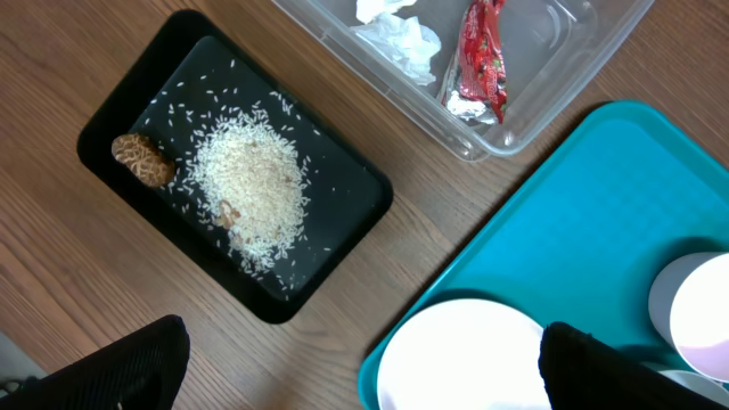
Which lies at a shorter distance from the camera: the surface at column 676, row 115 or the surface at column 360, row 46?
The surface at column 360, row 46
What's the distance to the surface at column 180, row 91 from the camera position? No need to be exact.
379 millimeters
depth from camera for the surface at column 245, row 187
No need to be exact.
383 millimeters
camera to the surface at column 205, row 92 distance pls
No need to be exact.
378 millimeters
